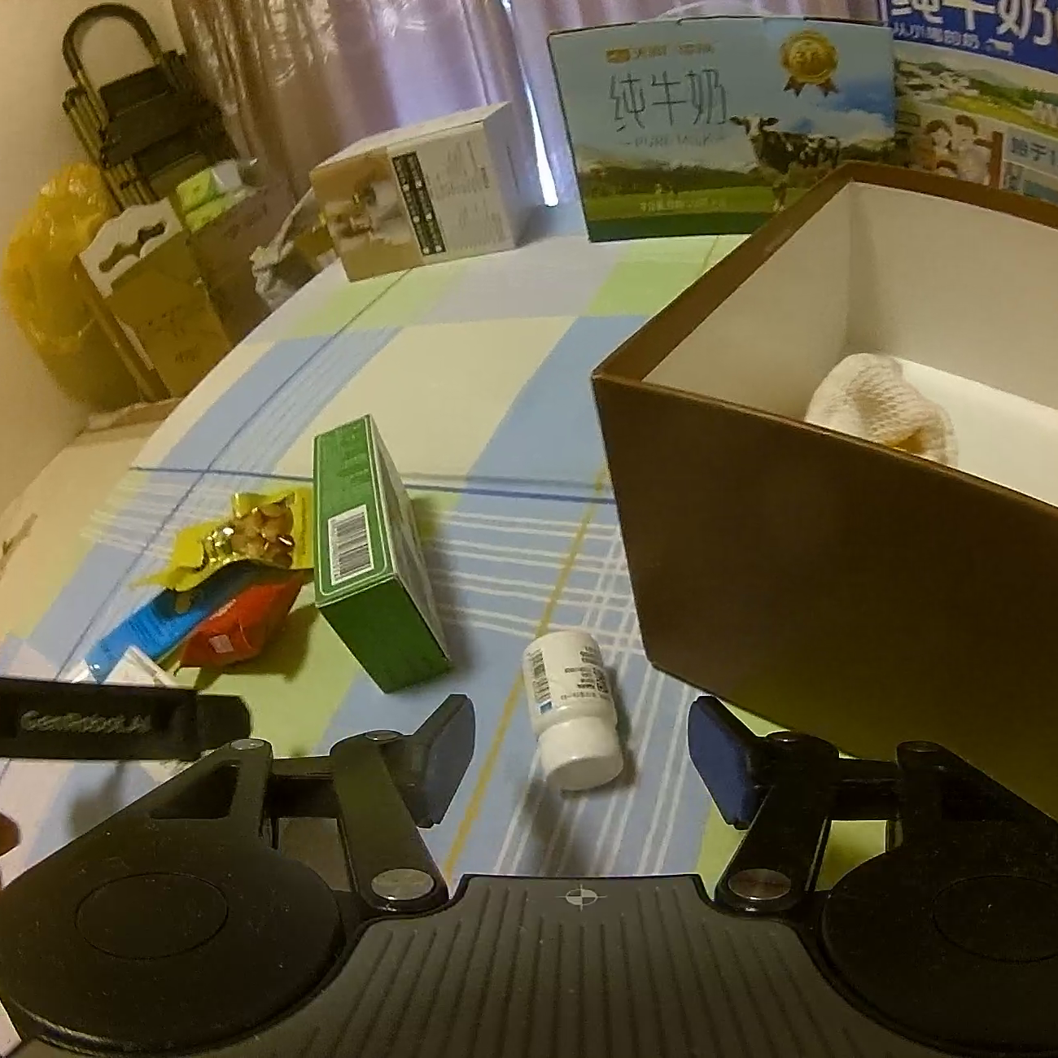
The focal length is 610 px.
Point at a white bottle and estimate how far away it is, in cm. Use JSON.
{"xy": [574, 708], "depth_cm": 18.1}
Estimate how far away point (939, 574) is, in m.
0.105
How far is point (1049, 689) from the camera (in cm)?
10.3
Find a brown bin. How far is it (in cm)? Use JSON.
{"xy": [867, 587], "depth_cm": 12.1}
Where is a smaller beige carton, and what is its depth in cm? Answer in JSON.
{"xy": [421, 196], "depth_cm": 46.9}
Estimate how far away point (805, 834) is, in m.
0.067
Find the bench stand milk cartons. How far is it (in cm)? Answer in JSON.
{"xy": [722, 122], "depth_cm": 38.2}
